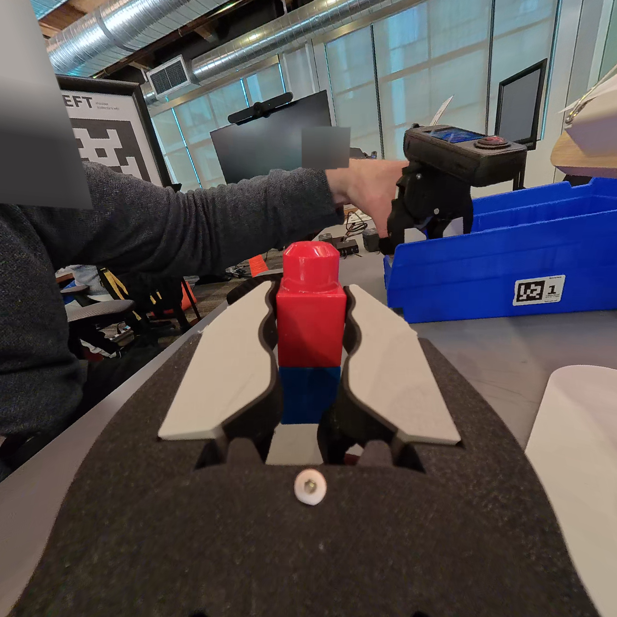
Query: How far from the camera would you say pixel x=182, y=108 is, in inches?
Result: Around 188.0 inches.
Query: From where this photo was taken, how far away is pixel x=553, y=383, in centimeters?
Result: Around 19.6 centimeters.
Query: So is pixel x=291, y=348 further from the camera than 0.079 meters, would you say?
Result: Yes.
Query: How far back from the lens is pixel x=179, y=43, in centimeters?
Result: Around 380.2 centimeters.
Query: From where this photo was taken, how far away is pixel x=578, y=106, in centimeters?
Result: Around 12.1 centimeters.
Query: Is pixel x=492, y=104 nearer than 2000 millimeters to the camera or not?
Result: No.
